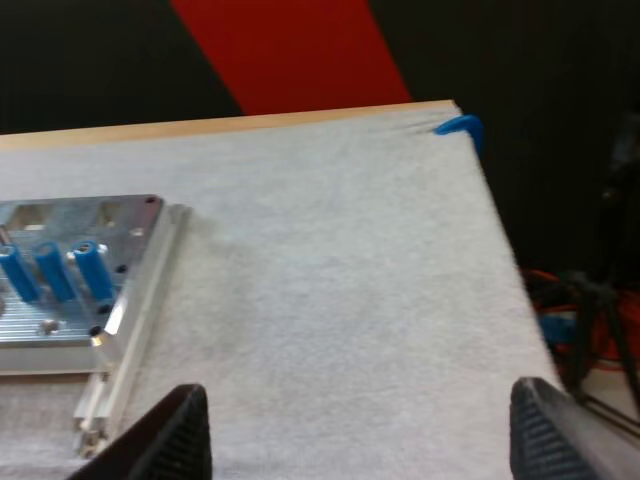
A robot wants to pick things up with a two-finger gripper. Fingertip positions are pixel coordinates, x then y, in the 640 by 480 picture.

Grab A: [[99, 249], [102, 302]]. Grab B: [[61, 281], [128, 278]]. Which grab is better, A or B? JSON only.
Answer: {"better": "A", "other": "blocked"}

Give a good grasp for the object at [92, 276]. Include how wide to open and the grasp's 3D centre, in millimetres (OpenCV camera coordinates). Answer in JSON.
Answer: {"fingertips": [[84, 306], [109, 248]], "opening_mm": 67, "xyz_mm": [-182, 21, 485]}

